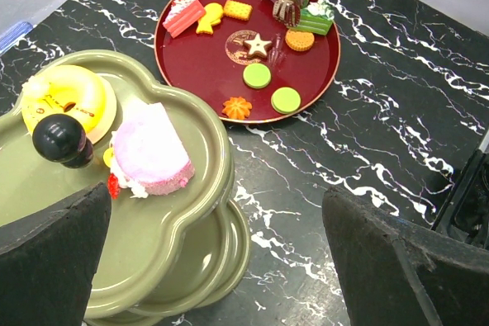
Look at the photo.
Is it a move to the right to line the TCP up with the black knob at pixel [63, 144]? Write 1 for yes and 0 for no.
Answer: 0
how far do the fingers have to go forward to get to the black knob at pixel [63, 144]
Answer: 4.8 cm
